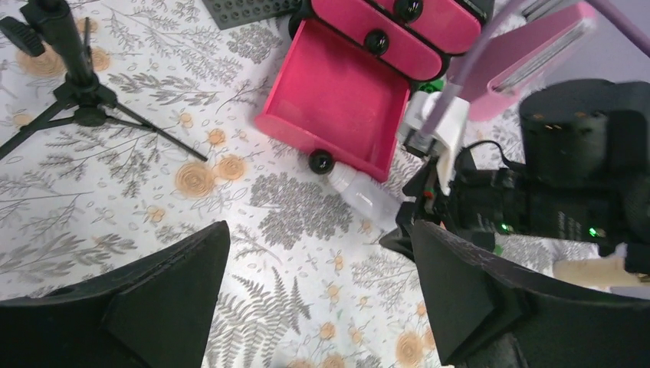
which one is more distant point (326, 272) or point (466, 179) point (326, 272)
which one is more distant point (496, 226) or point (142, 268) point (496, 226)
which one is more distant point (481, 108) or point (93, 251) point (481, 108)
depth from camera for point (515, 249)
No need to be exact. about 538 millimetres
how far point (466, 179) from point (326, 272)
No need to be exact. about 190 millimetres
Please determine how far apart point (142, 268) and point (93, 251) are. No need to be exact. about 268 millimetres
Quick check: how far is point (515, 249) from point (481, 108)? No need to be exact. about 239 millimetres
